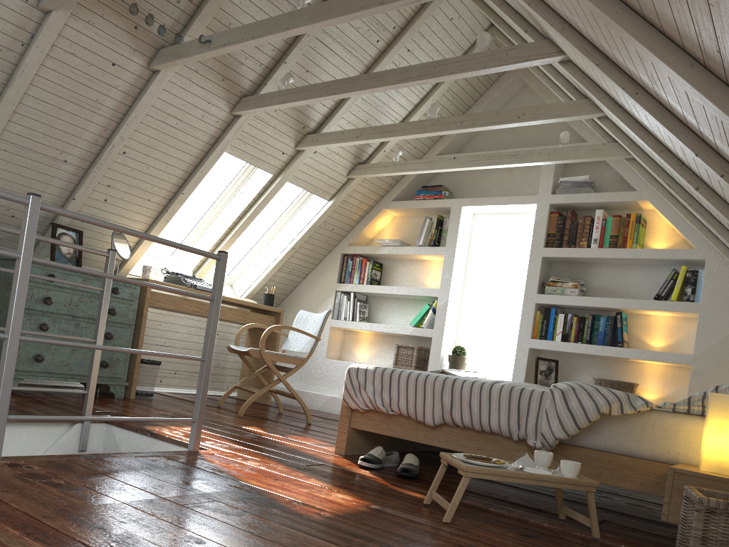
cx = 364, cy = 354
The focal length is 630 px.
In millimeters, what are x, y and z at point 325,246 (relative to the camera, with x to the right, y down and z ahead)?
(-339, -952, 5478)

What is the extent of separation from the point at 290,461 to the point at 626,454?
132 cm

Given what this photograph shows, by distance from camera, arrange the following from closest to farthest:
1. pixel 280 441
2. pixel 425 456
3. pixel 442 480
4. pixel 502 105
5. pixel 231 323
pixel 442 480 → pixel 280 441 → pixel 425 456 → pixel 502 105 → pixel 231 323

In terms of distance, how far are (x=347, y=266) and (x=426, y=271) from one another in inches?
28.4

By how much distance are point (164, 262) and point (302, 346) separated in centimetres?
148

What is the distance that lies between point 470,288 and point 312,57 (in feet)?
6.87

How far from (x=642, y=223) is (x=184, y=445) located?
3252 mm

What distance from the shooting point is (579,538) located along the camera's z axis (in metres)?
2.00

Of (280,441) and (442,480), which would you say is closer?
(442,480)

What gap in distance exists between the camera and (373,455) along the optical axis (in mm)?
2784

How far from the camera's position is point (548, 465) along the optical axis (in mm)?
2145

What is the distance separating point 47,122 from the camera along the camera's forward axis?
3394mm

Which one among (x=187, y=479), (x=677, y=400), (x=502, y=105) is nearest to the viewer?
(x=187, y=479)

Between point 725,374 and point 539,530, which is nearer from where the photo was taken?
point 539,530

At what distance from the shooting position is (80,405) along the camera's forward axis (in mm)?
3431

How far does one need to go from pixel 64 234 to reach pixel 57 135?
610 mm

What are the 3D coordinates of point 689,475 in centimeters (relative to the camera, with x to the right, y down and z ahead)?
(101, 37, 195)

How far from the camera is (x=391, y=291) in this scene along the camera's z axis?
5.16 m

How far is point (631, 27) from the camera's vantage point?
53.7 inches

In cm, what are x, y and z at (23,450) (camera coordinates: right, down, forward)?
(-155, 43, 284)

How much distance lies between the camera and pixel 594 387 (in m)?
2.44

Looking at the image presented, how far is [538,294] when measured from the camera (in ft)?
14.5
